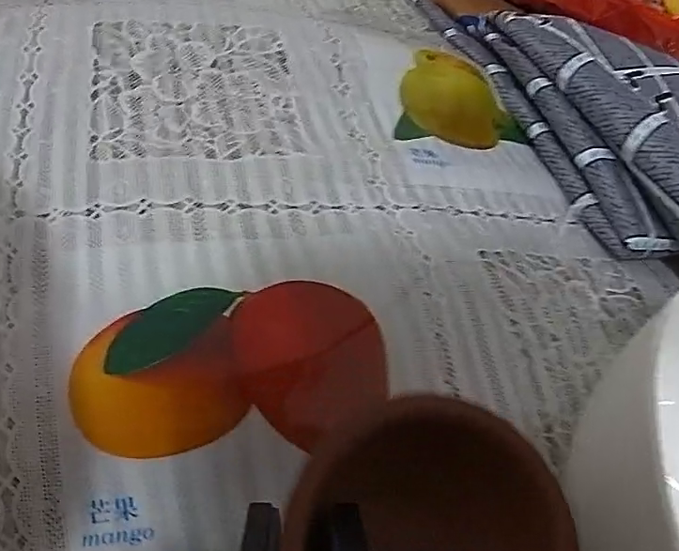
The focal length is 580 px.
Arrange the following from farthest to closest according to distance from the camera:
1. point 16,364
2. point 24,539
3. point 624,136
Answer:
point 624,136 → point 16,364 → point 24,539

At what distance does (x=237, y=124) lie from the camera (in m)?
0.20

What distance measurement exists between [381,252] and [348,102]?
77mm

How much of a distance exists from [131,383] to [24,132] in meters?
0.10

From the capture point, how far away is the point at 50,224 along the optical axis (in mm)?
152

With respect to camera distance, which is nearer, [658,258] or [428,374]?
[428,374]

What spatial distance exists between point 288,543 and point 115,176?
12.4 cm

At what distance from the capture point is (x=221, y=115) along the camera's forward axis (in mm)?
201

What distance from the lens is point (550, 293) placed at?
199 mm

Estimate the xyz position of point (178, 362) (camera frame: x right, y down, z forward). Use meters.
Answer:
(-0.040, 0.021, 0.139)

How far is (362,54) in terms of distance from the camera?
0.25 m

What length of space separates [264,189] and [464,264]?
7.1 centimetres

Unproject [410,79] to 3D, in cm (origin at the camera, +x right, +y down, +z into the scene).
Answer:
(3.3, -8.9, 25.0)

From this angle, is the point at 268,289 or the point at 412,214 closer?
the point at 268,289

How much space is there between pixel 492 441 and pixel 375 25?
0.763 ft

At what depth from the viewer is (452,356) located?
0.17 m

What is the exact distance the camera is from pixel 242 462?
0.425 ft

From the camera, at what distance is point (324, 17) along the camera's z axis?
0.27 meters

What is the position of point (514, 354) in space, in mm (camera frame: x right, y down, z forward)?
(56, 24, 177)

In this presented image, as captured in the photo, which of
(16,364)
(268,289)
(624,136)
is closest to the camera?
(16,364)

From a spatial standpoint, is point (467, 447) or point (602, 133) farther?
point (602, 133)

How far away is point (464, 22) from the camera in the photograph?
300 millimetres

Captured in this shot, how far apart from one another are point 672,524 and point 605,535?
0.02 meters
